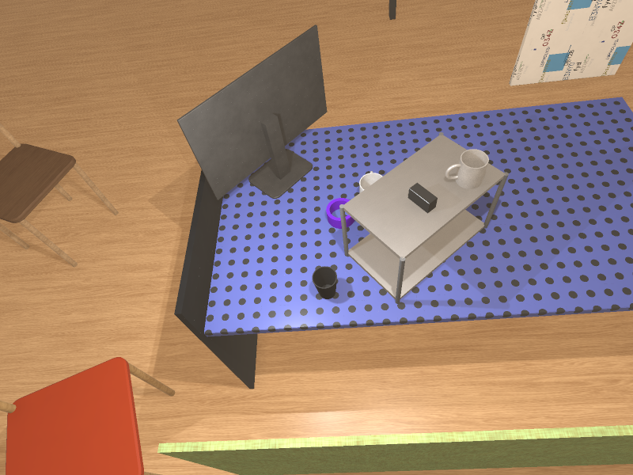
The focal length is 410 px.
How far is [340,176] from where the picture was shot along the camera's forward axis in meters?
1.565

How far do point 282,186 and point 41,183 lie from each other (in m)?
1.328

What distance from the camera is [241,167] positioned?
4.649ft

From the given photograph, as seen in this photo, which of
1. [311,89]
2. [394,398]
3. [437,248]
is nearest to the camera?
[437,248]

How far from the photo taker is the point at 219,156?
131.3 cm

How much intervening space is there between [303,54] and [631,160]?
121.6 centimetres

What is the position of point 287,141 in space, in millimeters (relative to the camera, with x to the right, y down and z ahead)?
(-108, -360, 1525)

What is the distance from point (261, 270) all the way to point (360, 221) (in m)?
0.426

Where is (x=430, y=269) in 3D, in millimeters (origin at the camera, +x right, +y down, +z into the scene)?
(359, 101, 1286)

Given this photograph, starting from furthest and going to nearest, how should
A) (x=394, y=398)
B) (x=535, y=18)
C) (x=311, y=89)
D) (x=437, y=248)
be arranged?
(x=535, y=18), (x=394, y=398), (x=311, y=89), (x=437, y=248)

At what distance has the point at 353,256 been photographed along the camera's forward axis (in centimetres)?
134.6

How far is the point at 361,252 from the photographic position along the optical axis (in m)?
1.351

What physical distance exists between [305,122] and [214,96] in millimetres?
445

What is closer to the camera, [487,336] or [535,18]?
[487,336]

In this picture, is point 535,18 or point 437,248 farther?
point 535,18

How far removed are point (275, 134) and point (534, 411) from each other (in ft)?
4.843

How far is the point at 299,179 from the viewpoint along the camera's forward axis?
1571 millimetres

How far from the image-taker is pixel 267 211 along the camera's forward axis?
150.9 centimetres

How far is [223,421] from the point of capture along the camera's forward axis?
5.710 ft

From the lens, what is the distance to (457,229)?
1.357m

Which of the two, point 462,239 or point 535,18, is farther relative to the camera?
point 535,18

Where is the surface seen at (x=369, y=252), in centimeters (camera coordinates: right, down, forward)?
(17.7, 4.8, 134.7)

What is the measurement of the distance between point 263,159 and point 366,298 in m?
0.623
